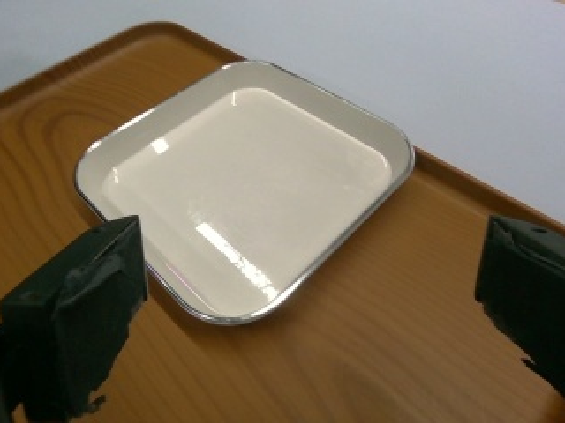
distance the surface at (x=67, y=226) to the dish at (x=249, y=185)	105 millimetres
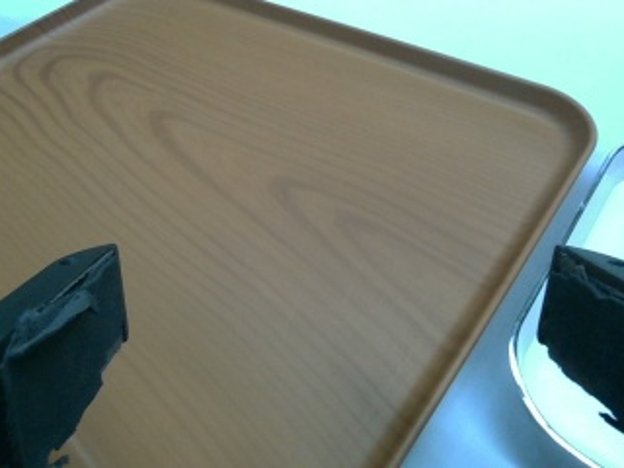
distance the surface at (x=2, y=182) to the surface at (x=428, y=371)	238 millimetres
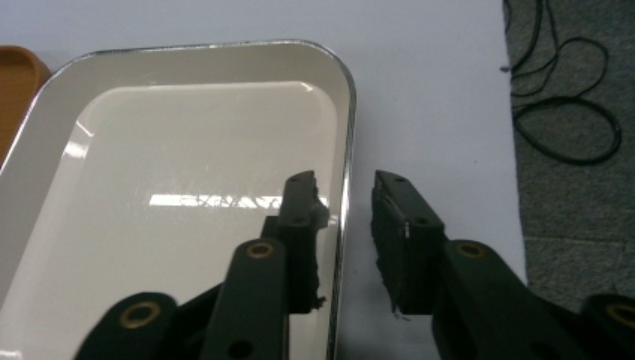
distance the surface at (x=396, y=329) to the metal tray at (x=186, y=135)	121 millimetres
